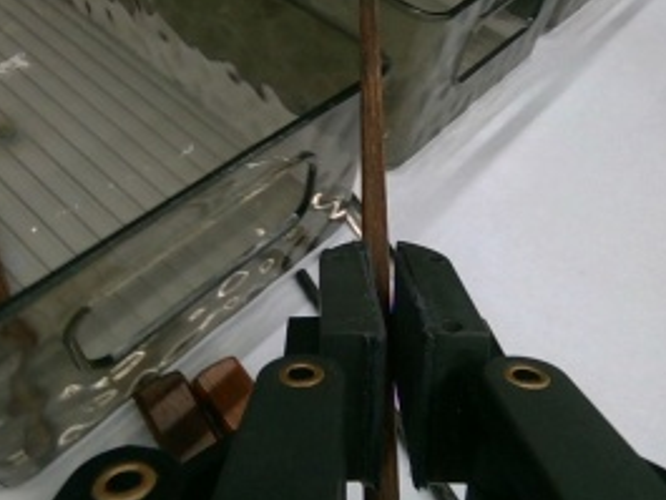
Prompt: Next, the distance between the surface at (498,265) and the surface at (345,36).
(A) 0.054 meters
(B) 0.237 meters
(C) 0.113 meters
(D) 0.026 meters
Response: C

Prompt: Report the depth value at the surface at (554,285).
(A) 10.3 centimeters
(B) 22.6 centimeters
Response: B

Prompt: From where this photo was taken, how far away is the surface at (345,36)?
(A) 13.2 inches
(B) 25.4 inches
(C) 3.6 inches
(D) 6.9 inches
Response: D

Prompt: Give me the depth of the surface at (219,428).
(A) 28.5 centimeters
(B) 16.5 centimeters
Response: B

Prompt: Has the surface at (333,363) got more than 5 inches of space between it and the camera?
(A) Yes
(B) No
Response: B

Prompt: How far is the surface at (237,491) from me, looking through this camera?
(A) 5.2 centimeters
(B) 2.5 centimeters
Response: A

